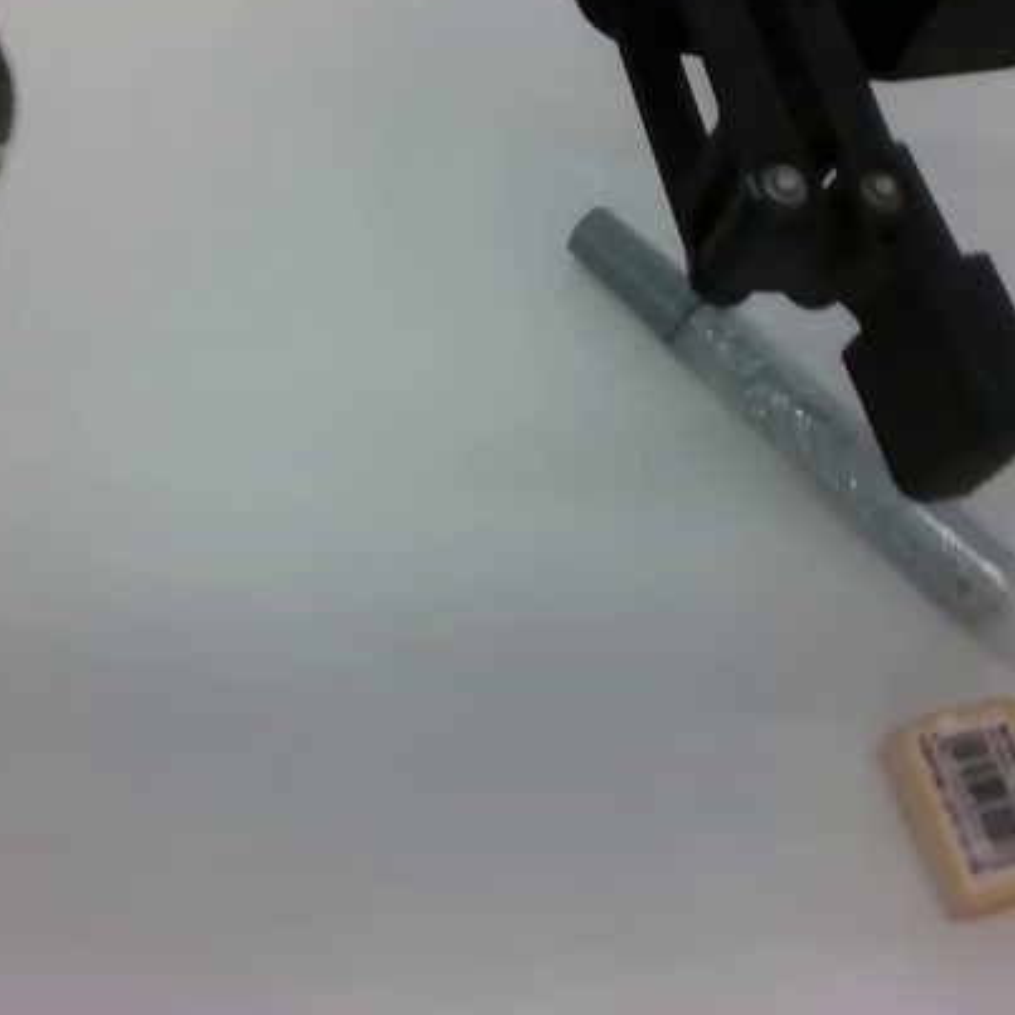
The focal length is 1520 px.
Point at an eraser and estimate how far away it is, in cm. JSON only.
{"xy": [983, 807], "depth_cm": 25.6}
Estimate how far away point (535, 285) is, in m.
0.32
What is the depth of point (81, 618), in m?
0.29
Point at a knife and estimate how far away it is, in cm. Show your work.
Pixel: (807, 424)
Endpoints: (807, 478), (855, 423)
Span in pixels = √((855 − 807)² + (478 − 423)²) = 73 px
True span ≈ 1.4 cm
Depth = focal length × true span / span in pixels = 1520 × 1.4 / 73 = 29.2 cm
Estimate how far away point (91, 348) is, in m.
0.32
